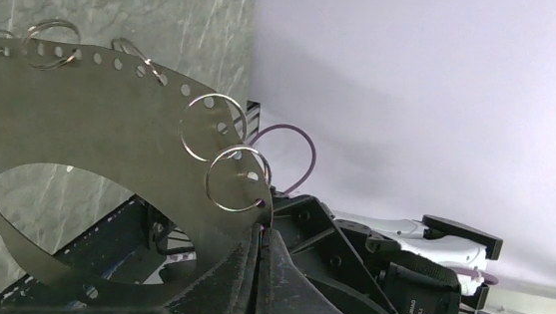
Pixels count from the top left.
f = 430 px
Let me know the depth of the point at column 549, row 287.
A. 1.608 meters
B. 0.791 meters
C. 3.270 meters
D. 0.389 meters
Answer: B.
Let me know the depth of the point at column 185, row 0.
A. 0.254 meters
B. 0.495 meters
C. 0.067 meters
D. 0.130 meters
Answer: B.
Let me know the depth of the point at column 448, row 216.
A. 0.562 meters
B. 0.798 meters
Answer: B.
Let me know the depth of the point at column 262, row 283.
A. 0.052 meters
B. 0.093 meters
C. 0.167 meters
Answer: B.
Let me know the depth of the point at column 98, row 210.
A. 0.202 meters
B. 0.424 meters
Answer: B.
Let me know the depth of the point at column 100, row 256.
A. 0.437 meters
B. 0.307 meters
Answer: A.
